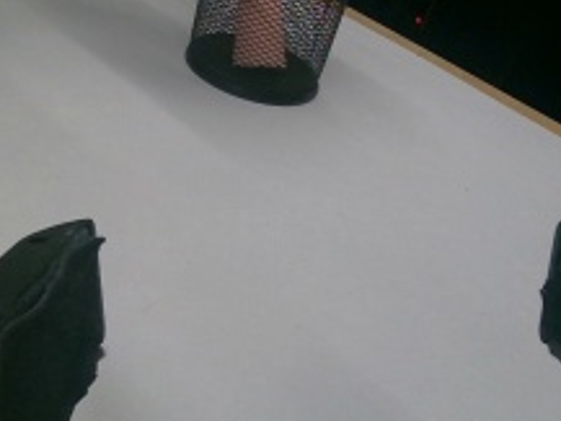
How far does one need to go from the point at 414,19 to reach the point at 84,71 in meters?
1.788

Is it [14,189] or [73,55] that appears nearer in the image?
[14,189]

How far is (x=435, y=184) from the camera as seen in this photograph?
0.987 feet

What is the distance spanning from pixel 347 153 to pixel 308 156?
27 millimetres

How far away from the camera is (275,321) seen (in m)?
0.188

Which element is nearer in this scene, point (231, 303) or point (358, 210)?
point (231, 303)

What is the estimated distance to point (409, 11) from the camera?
6.215 ft

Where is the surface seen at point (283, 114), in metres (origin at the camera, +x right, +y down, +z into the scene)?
(0.001, -0.053, 0.312)

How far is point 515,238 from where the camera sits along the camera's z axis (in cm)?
27.9

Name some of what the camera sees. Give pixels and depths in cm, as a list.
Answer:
- cup [277,11]: 29.0 cm

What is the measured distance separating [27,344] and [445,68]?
1.622 feet

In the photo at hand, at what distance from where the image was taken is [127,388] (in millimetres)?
153

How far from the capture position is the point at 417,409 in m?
0.176

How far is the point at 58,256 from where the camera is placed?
78mm

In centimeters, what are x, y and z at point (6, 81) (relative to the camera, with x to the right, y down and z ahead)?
(-12.7, -6.0, 25.7)

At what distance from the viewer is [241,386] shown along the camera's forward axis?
164mm

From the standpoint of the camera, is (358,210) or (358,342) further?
(358,210)

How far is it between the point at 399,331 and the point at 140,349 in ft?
0.301
